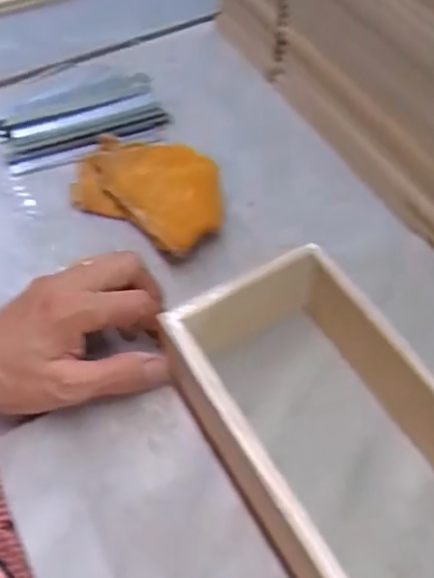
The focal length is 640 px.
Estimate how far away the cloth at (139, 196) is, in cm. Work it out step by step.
Opposite edges: (82, 159), (221, 228)
Real size ≈ 11.1 cm
Apparent size = √((221 − 82)² + (228 − 159)²) = 155 px
Distance from the camera = focal length × real size ÷ apparent size = 640 × 11.1 ÷ 155 = 45.8 cm
